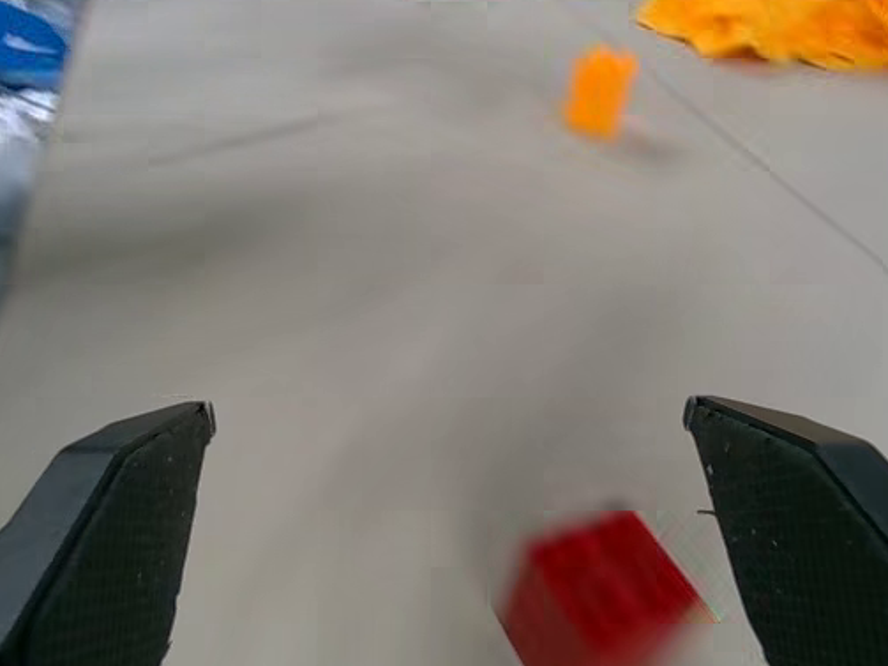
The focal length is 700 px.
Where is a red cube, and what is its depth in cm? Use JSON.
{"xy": [597, 612], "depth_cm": 15.4}
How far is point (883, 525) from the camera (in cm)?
6.4
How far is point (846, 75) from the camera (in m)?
0.56
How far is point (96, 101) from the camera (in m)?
0.39
